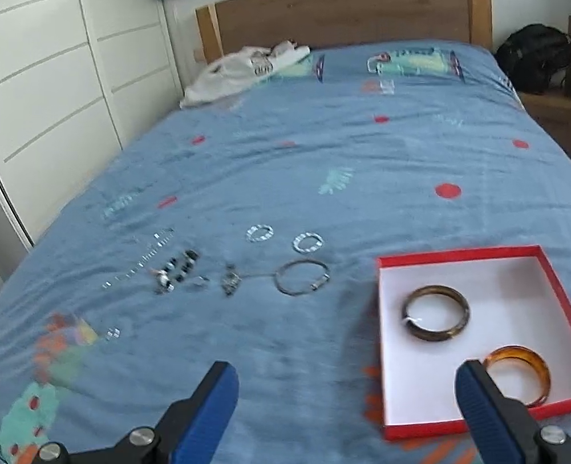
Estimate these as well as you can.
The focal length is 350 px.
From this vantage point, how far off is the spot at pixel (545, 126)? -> around 1.23 m
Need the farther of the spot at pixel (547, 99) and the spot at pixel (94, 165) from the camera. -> the spot at pixel (94, 165)
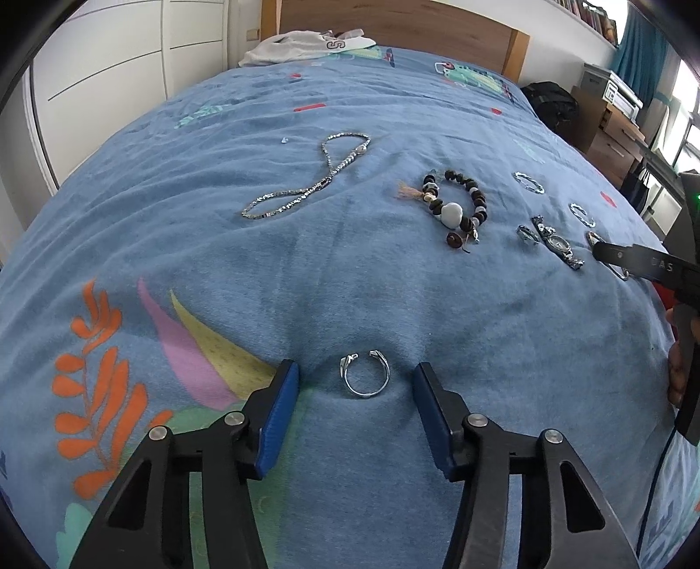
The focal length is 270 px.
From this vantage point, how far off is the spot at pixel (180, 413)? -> around 0.09 m
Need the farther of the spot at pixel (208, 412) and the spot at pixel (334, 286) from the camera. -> the spot at pixel (334, 286)
